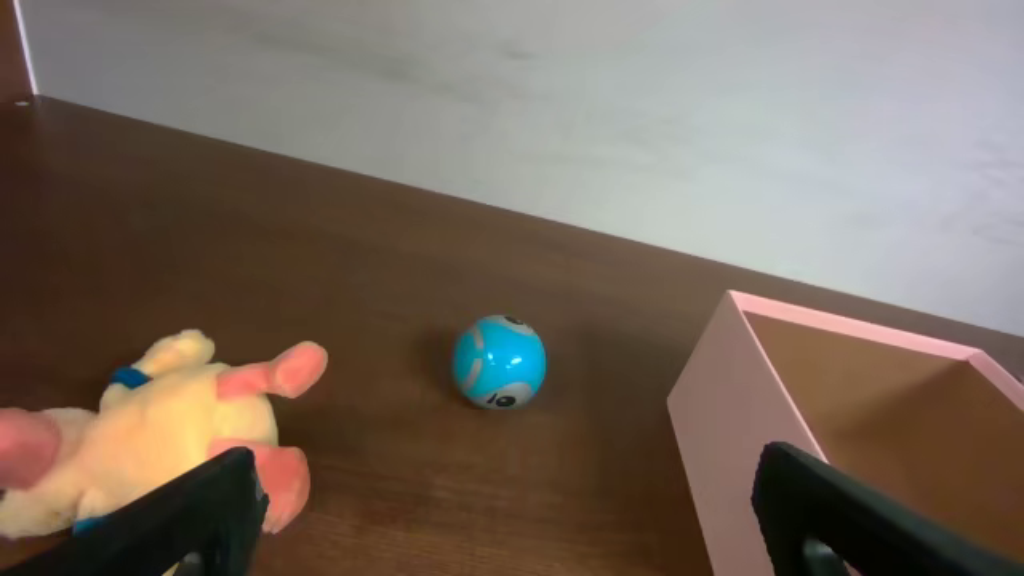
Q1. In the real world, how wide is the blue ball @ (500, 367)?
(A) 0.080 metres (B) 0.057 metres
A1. B

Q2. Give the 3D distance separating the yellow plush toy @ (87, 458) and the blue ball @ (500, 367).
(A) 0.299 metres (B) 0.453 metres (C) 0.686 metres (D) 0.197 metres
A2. D

